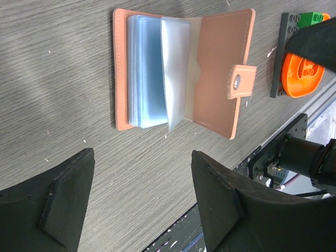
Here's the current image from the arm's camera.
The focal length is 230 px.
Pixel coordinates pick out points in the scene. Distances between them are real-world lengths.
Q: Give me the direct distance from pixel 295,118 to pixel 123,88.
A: 40.9 centimetres
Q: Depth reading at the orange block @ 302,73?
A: 38.2 centimetres
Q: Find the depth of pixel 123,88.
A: 20.7 centimetres
